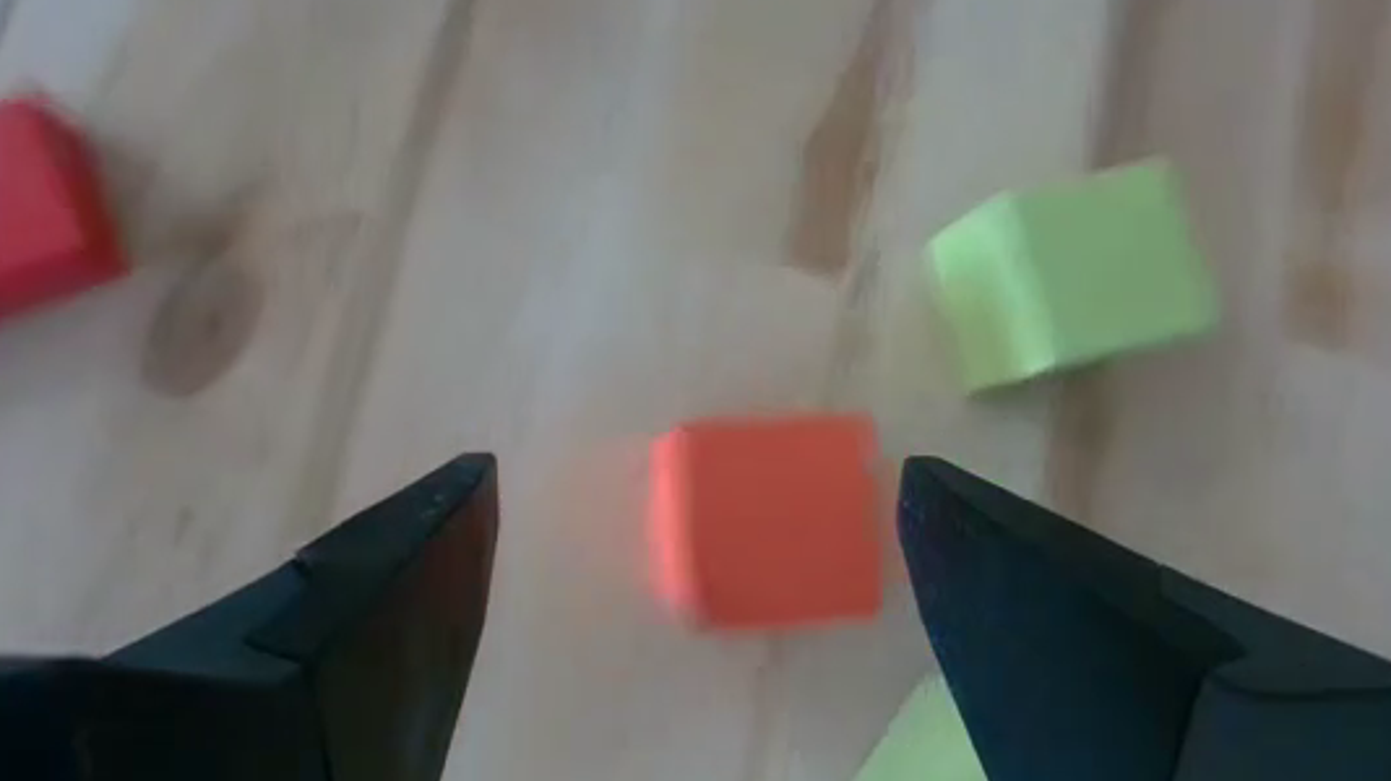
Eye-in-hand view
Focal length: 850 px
Prompt: If a sideways scanning beam hits the green block located at (1069, 274) after the orange block located at (764, 485), is it travelling toward the left or right?
Response: right

Prompt: To stack the green block located at (1069, 274) on top of the orange block located at (764, 485), which way across the picture must the green block located at (1069, 274) be moved, right or left?
Response: left

